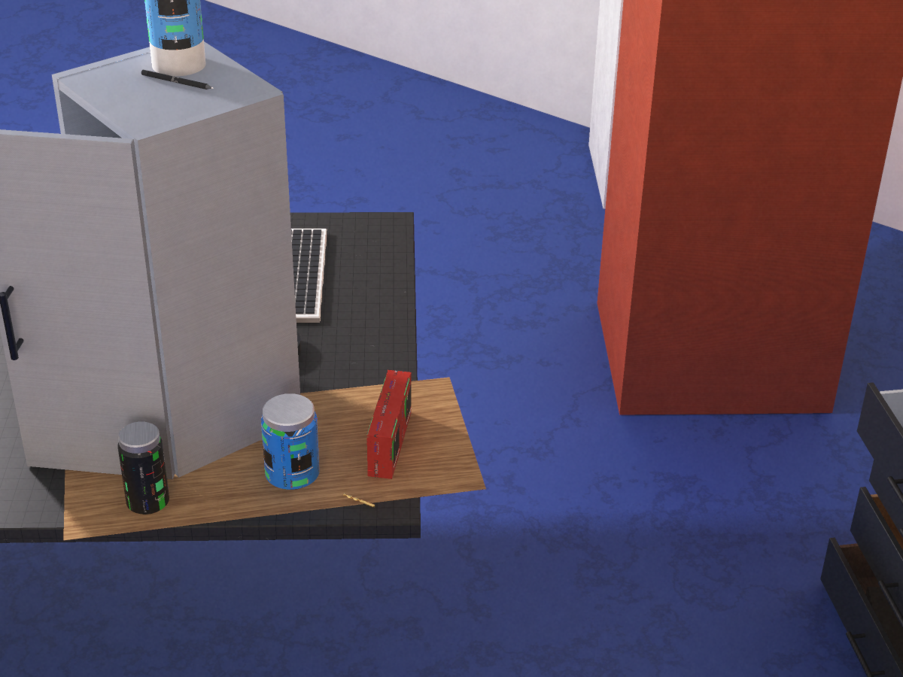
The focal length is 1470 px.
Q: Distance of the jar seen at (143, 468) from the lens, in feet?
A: Approximately 7.0 ft.
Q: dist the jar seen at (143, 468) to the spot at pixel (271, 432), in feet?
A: I get 0.6 ft.
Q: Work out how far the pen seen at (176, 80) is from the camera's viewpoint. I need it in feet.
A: It's about 6.7 ft away.
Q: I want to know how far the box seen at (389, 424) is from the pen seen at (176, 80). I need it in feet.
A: Close to 2.0 ft.
